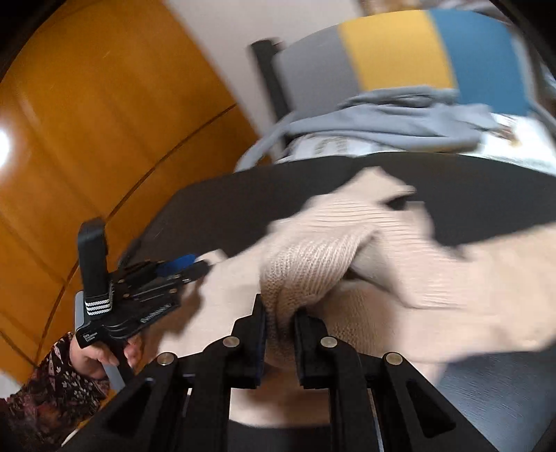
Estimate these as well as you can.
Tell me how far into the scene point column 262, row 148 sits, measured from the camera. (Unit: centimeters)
About 77.1 centimeters
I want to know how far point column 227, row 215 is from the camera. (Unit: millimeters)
About 465 millimeters
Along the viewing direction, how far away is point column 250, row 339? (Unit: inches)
About 3.2 inches
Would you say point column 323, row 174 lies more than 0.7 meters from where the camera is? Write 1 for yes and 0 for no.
0
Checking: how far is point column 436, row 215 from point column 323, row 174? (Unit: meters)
About 0.233 meters
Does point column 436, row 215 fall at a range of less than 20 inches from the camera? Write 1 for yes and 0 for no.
1
